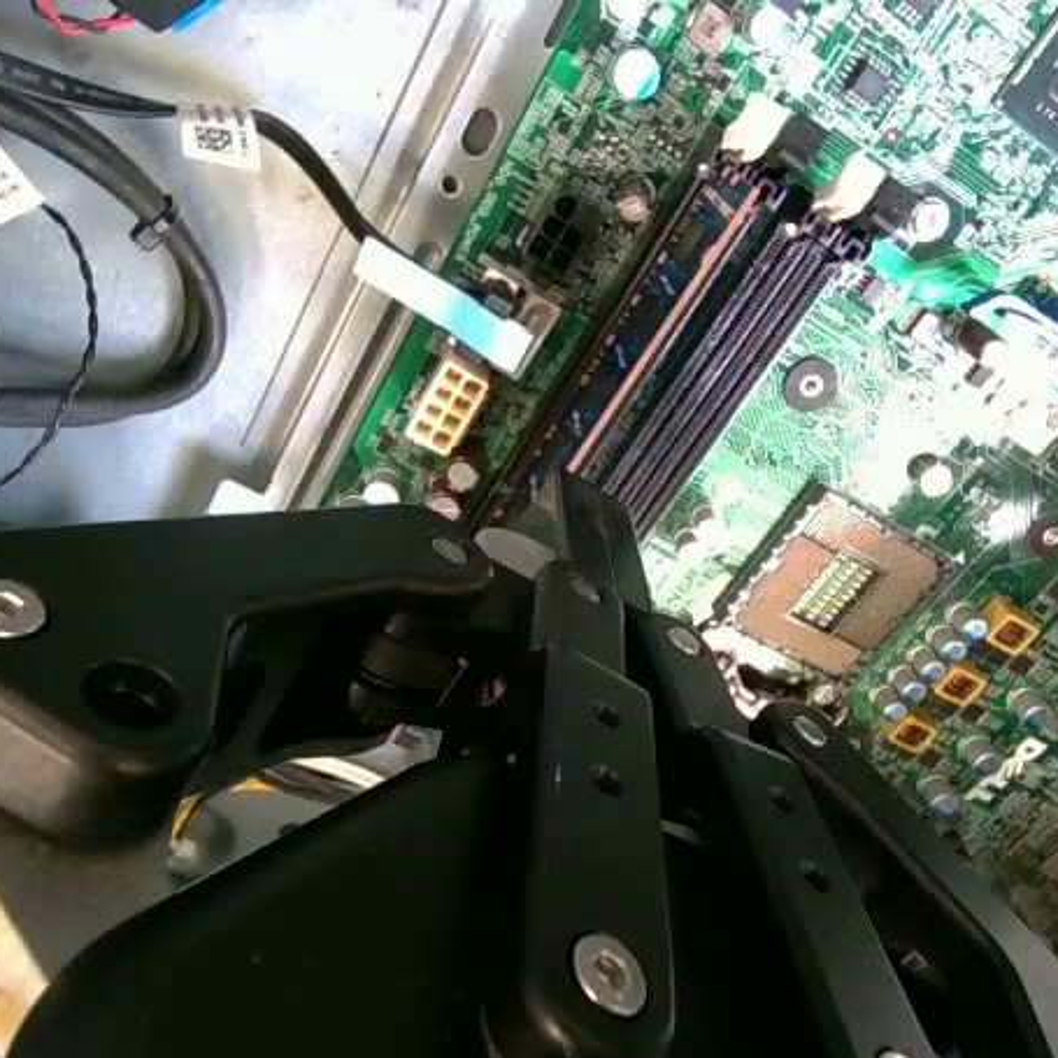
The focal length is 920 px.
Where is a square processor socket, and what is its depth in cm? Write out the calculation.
Position in the image: (840, 580)
Edges: (789, 655), (881, 521)
Size in pixels = sqrt((881 - 789)**2 + (655 - 521)**2) = 163 px
Actual size ~ 4.1 cm
Depth = focal length * actual size / size in pixels = 920 * 4.1 / 163 = 23.1 cm
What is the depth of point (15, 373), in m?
0.20
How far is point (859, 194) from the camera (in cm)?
16.2
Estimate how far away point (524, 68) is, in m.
0.17
